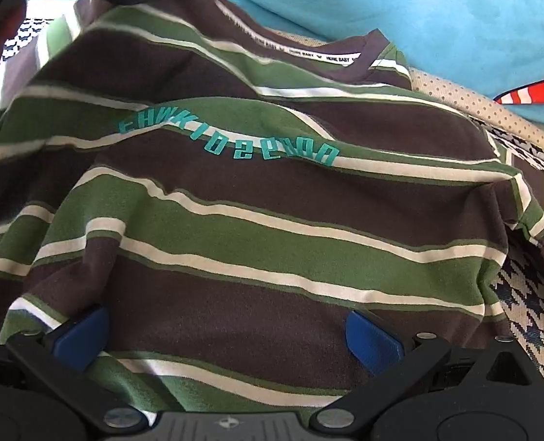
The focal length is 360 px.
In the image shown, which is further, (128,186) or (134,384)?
(128,186)

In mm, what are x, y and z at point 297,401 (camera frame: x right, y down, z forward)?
(11, 68, 126)

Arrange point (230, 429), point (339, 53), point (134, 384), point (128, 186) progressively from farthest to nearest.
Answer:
point (339, 53)
point (128, 186)
point (134, 384)
point (230, 429)

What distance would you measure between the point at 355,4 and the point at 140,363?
0.342 meters

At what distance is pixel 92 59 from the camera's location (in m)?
0.179

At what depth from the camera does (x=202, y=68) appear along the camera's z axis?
0.664ft

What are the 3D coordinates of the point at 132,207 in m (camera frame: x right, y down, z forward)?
(-0.064, -0.006, 0.158)

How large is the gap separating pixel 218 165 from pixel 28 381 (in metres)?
0.148

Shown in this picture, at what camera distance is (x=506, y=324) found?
0.153 m

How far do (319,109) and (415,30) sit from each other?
17.5 cm

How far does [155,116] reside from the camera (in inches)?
7.73

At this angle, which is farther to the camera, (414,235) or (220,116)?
(220,116)

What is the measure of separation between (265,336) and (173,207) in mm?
78

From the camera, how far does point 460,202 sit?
0.559 ft

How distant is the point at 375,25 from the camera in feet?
1.002

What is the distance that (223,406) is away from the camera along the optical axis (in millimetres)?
120

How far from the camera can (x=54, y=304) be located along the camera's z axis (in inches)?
4.55

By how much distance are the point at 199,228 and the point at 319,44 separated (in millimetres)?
234

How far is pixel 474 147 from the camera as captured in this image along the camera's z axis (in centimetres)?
19.6

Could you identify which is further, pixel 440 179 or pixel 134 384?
pixel 440 179

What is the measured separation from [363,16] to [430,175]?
0.216 m

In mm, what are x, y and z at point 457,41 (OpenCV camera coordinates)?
(186, -173, 291)

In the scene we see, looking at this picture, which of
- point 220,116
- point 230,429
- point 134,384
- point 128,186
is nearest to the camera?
point 230,429
